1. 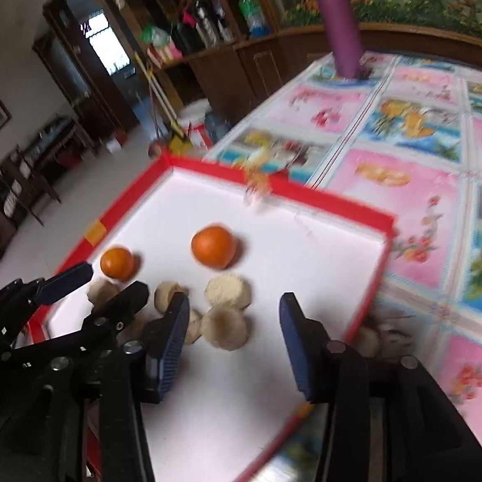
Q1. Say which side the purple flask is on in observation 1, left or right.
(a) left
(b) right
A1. (b)

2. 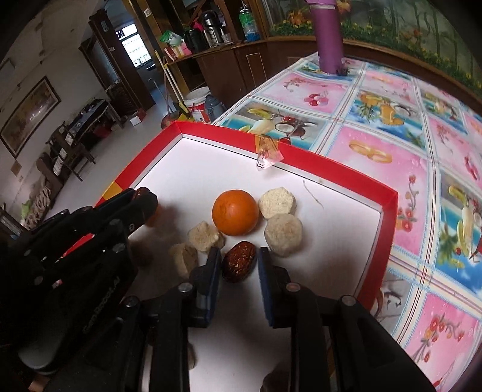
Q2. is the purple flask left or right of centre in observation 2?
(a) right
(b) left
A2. (a)

